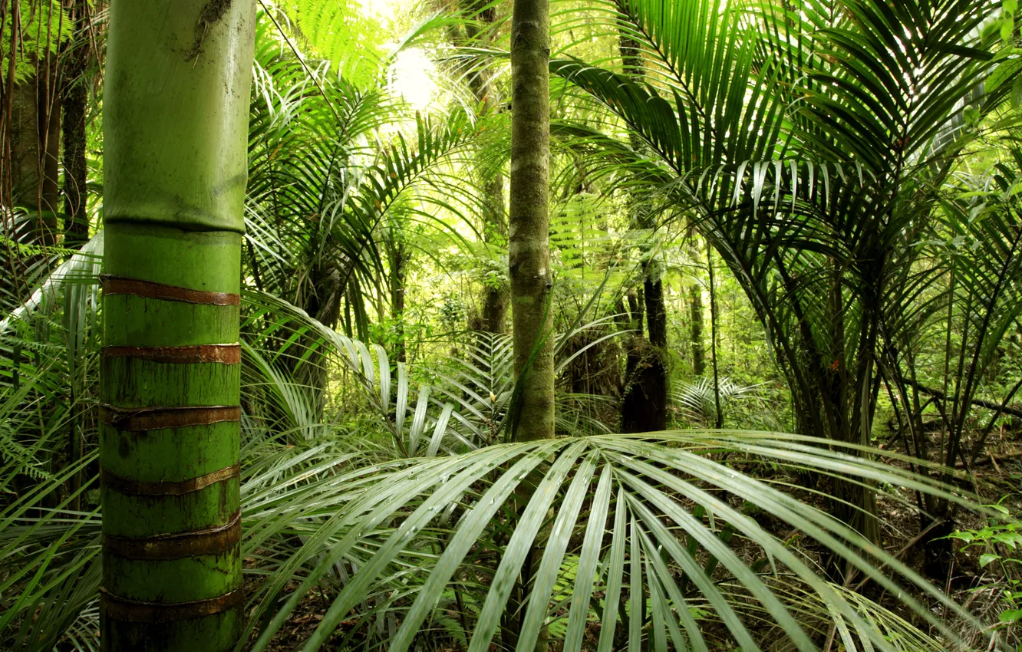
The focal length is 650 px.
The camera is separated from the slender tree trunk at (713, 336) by 4.76 meters.
